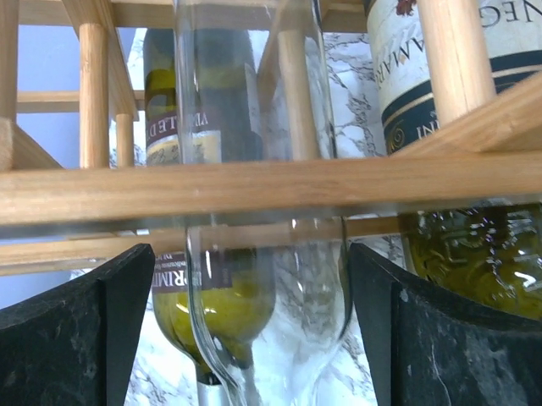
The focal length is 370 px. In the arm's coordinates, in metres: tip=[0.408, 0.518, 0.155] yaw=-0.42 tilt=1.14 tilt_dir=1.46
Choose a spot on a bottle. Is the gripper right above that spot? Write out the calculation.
Bottle: pixel (525, 257)
Going straight down, the gripper lands at: (251, 251)
Error right in the image: about 0.092 m
Error up in the image: about -0.005 m
Image right, in the arm's axes = (cos(yaw), sin(yaw)) = (cos(-0.42), sin(-0.42)) = (0.913, -0.408)
Image up, in the arm's axes = (-sin(yaw), cos(yaw)) = (0.408, 0.913)
Move = error right * image right + error up * image up = 0.092 * (0.913, -0.408) + (-0.005) * (0.408, 0.913) = (0.082, -0.042) m
New position = tip + move = (0.408, 0.518) + (0.082, -0.042) = (0.490, 0.476) m
Distance to move = sqrt(0.082^2 + (-0.042)^2) = 0.092 m
Lined up (within 0.02 m)? 0.092 >= 0.02, so no
